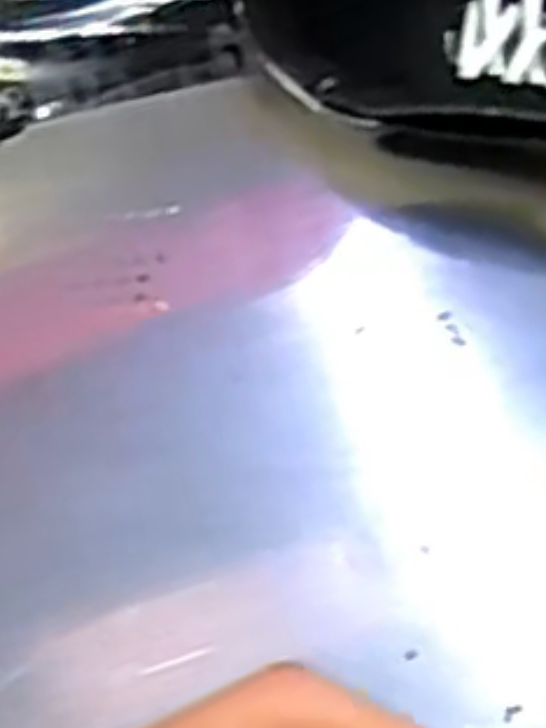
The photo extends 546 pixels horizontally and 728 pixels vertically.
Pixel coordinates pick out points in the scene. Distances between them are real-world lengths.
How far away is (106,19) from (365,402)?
21.0cm

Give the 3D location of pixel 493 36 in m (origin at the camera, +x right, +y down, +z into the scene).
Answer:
(0.090, -0.131, 0.580)

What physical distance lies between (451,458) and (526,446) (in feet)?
0.086

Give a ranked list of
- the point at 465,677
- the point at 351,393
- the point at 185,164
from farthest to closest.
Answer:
the point at 185,164, the point at 351,393, the point at 465,677

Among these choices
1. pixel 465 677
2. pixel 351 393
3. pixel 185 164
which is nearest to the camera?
pixel 465 677

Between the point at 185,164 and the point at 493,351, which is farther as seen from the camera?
the point at 185,164

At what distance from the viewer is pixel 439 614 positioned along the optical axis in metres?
0.418

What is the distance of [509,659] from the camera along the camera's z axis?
1.334 feet

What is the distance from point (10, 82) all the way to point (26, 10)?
0.031 metres

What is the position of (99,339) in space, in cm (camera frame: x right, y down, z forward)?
(-6.0, -0.8, 48.9)

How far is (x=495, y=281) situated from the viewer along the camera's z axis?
0.508m

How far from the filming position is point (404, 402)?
0.470m

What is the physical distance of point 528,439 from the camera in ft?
1.515

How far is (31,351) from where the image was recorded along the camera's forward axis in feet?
1.597

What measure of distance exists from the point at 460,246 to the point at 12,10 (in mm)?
204

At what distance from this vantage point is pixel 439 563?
43.1cm

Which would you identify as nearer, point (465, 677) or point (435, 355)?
point (465, 677)

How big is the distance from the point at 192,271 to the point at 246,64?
11.2 cm

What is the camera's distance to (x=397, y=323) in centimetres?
49.4

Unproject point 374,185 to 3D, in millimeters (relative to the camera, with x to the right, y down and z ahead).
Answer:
(40, -68, 549)

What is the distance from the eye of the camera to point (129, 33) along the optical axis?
0.582 meters

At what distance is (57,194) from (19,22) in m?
0.083

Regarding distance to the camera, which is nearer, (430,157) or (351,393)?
(351,393)
